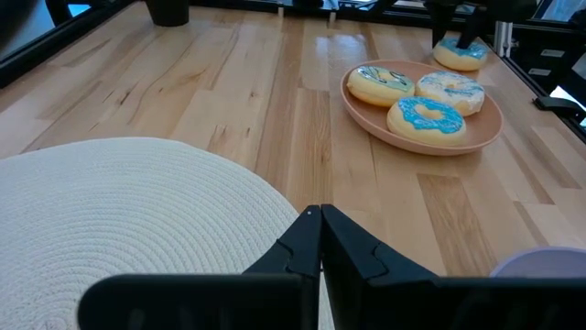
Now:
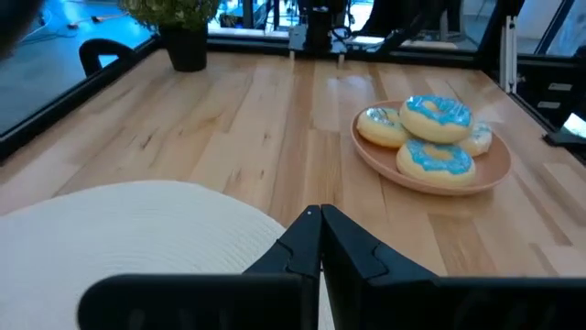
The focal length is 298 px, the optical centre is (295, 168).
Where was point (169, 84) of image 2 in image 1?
[149, 38]
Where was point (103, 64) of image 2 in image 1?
[74, 14]
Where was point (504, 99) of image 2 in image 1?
[497, 63]
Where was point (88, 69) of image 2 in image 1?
[56, 18]
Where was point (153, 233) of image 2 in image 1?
[133, 189]
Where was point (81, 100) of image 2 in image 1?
[51, 52]
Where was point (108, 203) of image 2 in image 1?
[84, 158]
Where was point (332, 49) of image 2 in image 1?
[323, 7]
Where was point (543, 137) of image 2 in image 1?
[533, 101]
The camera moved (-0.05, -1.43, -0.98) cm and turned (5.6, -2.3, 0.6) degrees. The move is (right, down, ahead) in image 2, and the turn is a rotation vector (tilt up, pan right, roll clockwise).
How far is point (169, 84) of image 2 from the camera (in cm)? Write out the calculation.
Same point in image 1: (149, 38)
Lens distortion: small
With the camera's turn undone = (149, 38) rotated by (-5.6, 2.3, -0.6) degrees = (167, 75)
Disparity in y = 75 - 84 = -9 px, too small to triangulate
Depth by eye ≈ 52.6 cm
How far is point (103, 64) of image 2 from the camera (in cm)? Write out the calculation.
Same point in image 1: (74, 14)
Lens distortion: small
With the camera's turn undone = (74, 14) rotated by (-5.6, 2.3, -0.6) degrees = (99, 55)
Disparity in y = 55 - 64 = -9 px, too small to triangulate
Depth by eye ≈ 57.8 cm
